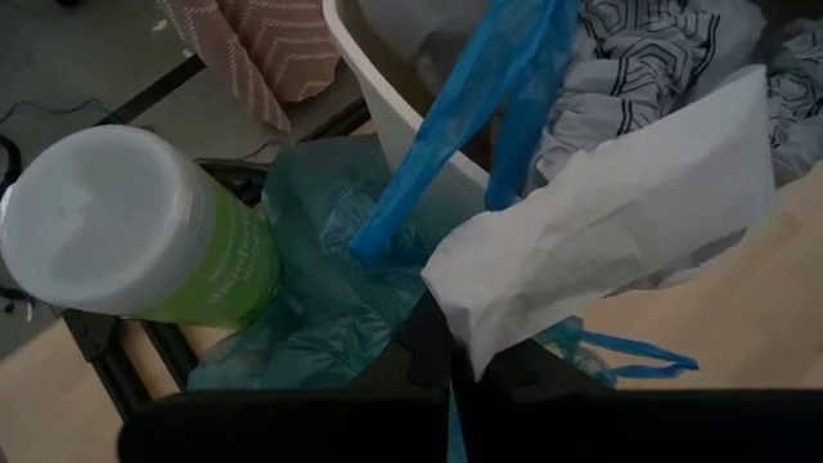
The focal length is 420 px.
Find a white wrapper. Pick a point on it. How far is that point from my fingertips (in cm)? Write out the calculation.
Where the fingertips would meet: pixel (452, 308), depth ≈ 11.0 cm
White wrapper: pixel (605, 224), depth ≈ 7.7 cm
Ahead = object depth − fingertip depth = 7.7 − 11.0 = -3.3 cm
Right of the fingertips ≈ 2.5 cm
Down from the fingertips ≈ -2.1 cm
Straight-line distance = √(ahead² + right² + down²) = √((-3.3)² + 2.5² + (-2.1)²) = 4.6 cm
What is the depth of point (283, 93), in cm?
116.7
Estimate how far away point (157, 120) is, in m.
1.315
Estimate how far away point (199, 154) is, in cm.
127.2
